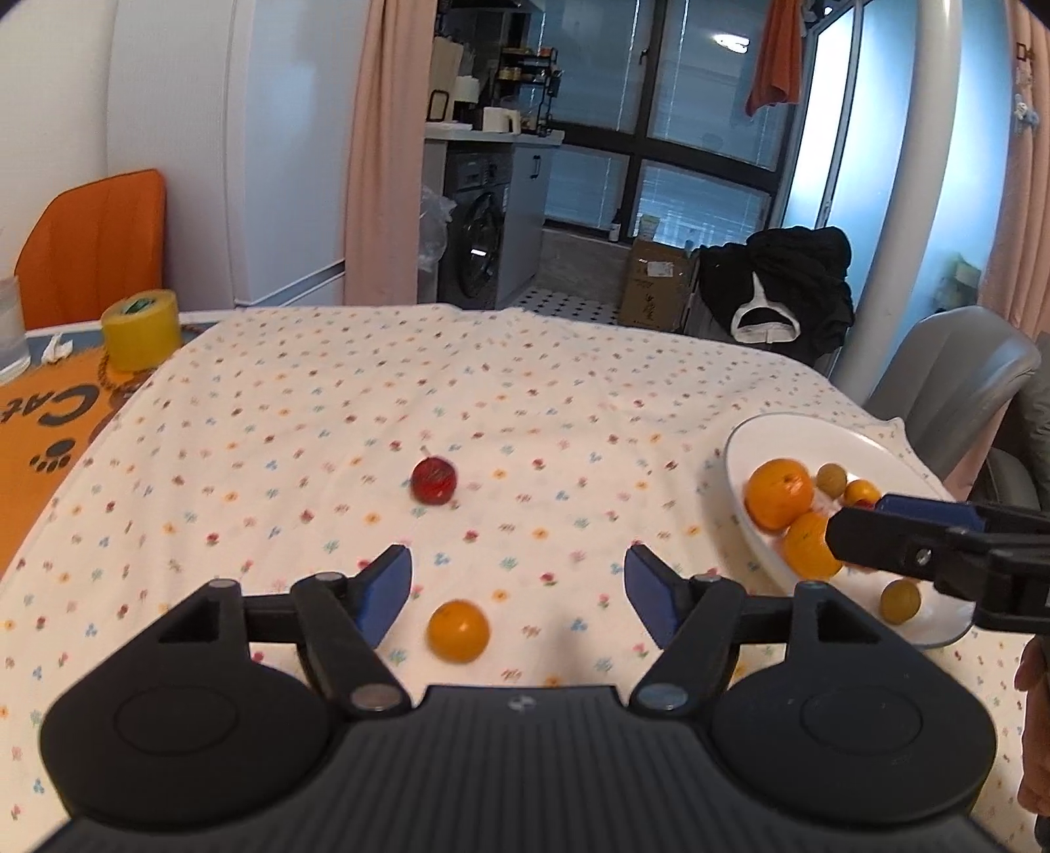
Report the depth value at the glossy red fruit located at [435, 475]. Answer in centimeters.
25.8cm
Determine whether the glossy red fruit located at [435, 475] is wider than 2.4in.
No
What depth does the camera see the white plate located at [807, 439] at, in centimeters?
31.6cm
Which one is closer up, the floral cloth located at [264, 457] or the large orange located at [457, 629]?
The large orange
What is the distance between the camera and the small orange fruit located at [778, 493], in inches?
9.8in
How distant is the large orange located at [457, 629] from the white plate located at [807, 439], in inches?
11.1in
